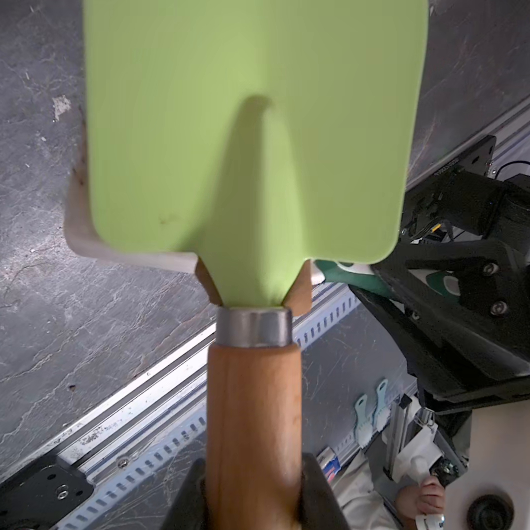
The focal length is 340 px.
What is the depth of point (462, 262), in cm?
16.6
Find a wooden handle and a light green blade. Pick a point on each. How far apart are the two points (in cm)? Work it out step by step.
Wooden handle: pixel (252, 484), depth ≈ 6.8 cm
Light green blade: pixel (252, 103), depth ≈ 7.2 cm
Offset in the image plane ≈ 7.4 cm
Depth offset = 7.2 - 6.8 = 0.4 cm
Distance = √(offset in the image plane² + depth offset²) = √(7.4² + 0.4²) = 7.4 cm
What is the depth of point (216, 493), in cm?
7.0
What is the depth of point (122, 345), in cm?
26.8
